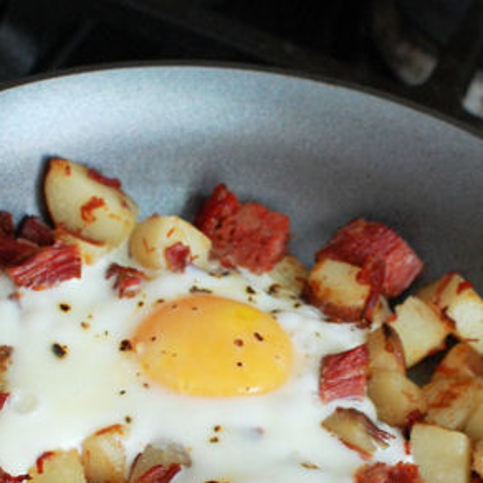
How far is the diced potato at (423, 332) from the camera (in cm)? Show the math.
Opposite edges: (402, 302), (432, 356)
Physical size ≈ 1.8 cm
Size in pixels = √((432 - 402)² + (356 - 302)²) = 62 px
Focal length ≈ 2160 px
Distance = focal length × physical size / size in pixels = 2160 × 1.8 / 62 = 62.7 cm
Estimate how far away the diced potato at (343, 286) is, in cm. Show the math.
Opposite edges: (307, 277), (378, 302)
Physical size ≈ 2.2 cm
Size in pixels = √((378 - 307)² + (302 - 277)²) = 75 px
Distance = focal length × physical size / size in pixels = 2160 × 2.2 / 75 = 63.4 cm
